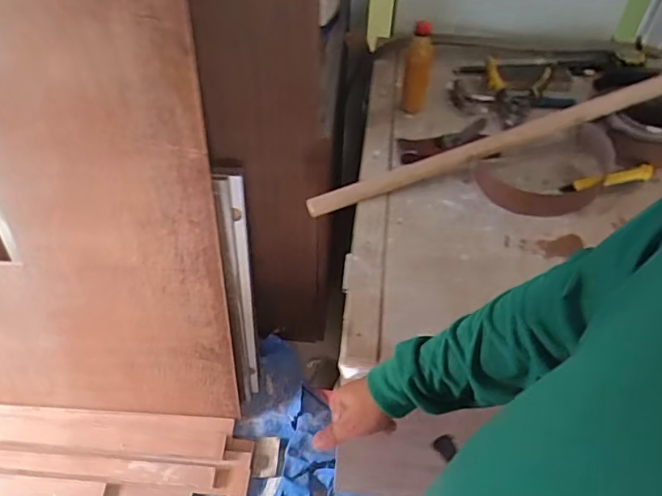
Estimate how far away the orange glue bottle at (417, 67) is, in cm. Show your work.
Endpoints: (423, 20), (413, 114)
Actual size ≈ 18.7 cm
Size in pixels = √((423 - 413)² + (114 - 20)²) = 95 px
Focal length ≈ 520 px
Depth = focal length × actual size / size in pixels = 520 × 18.7 / 95 = 102.4 cm
